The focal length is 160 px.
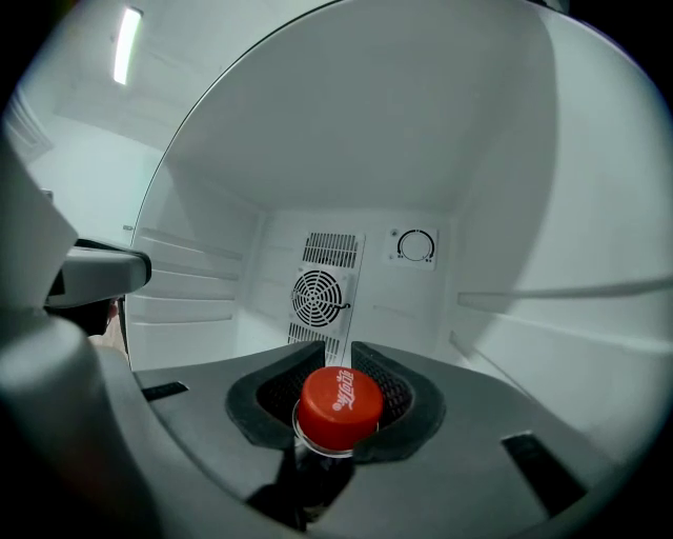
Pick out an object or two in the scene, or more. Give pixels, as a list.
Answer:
- fan grille (319,299)

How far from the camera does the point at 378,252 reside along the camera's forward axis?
0.783 feet

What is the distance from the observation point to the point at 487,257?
0.124 m

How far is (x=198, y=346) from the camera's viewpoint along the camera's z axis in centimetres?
25.0
